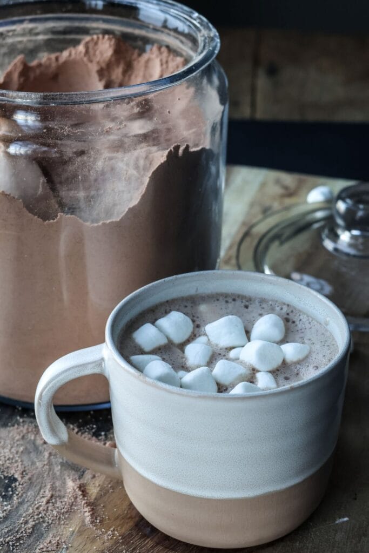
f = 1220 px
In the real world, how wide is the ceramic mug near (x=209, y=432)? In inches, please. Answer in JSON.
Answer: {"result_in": 4.4}
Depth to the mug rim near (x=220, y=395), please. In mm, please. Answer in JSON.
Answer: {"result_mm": 431}
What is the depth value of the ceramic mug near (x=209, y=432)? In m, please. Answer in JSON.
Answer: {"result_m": 0.439}
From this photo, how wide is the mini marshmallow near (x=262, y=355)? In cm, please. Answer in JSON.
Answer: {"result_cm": 1.1}
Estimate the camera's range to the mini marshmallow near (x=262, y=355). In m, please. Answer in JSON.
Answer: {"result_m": 0.466}
